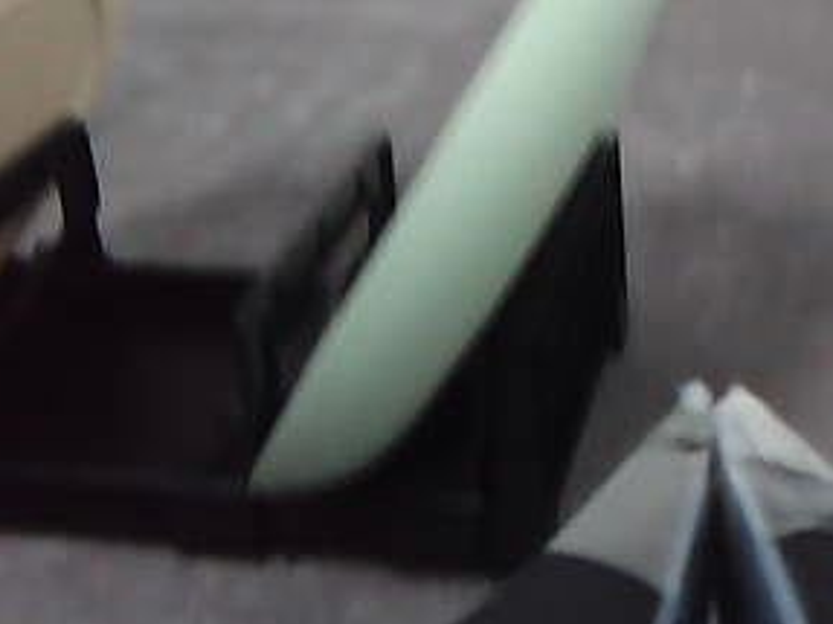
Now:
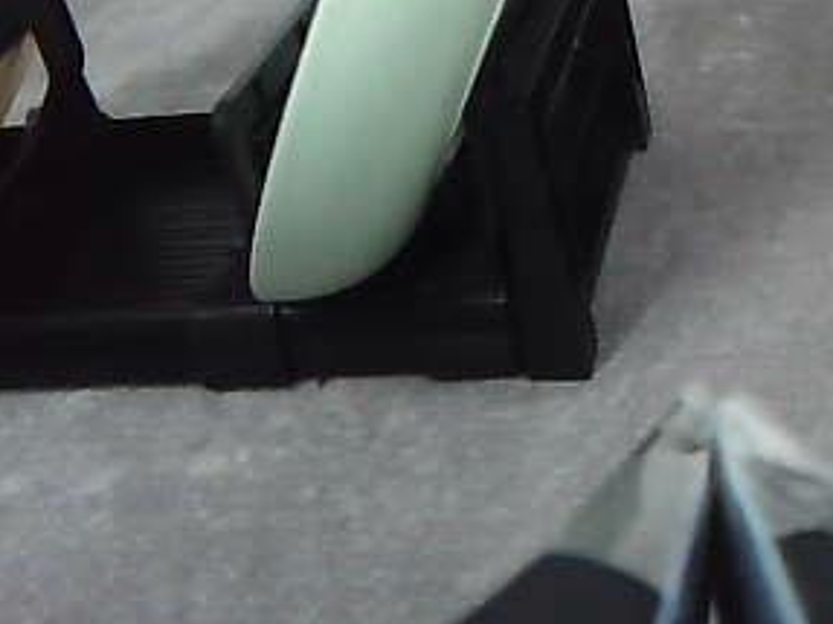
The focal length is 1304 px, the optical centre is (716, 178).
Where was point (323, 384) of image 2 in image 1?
[293, 561]
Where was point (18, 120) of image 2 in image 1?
[26, 251]
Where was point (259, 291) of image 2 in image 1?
[260, 481]
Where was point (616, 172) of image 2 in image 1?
[591, 381]
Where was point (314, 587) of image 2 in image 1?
out of view
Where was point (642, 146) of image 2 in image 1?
[618, 355]
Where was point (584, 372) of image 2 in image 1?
hidden
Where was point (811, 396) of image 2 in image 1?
out of view
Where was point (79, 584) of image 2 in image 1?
out of view
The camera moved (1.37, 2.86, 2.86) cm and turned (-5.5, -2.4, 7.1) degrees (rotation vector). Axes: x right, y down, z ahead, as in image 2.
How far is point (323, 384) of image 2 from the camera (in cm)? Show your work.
In image 1: (293, 561)
Lens distortion: small
Corrected for the turn = (293, 561) rotated by (5.5, 2.4, -7.1) degrees = (403, 469)
Shift in y = 469 - 384 = 85 px
Pixels from centre = 469 - 178 = 291 px
Depth = (focal length * move down - pixels from centre * move ahead) / shift = (1304 * 2.86 - 291 * 2.86) / 85 = (3729.44 - 832.26) / 85 = 2897.18 / 85 = 34.1 cm
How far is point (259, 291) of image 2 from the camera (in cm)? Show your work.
In image 1: (260, 481)
Lens distortion: small
Corrected for the turn = (260, 481) rotated by (5.5, 2.4, -7.1) degrees = (360, 397)
Shift in y = 397 - 291 = 106 px
Pixels from centre = 397 - 178 = 219 px
Depth = (focal length * move down - pixels from centre * move ahead) / shift = (1304 * 2.86 - 219 * 2.86) / 106 = (3729.44 - 626.34) / 106 = 3103.1 / 106 = 29.3 cm
